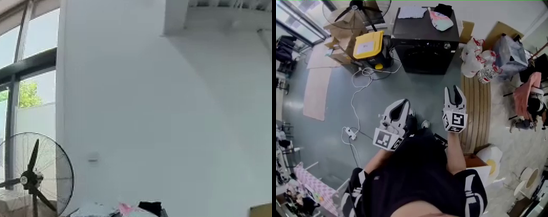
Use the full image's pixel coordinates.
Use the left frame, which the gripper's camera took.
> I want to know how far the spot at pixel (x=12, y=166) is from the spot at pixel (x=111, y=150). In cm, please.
160.3 centimeters
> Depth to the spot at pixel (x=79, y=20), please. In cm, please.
201.1 centimeters
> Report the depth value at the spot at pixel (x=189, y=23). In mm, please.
1843 millimeters
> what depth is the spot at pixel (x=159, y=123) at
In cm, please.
155.1 centimeters
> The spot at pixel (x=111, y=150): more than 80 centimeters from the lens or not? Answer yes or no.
yes
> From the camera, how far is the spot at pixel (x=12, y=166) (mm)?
1730 millimeters
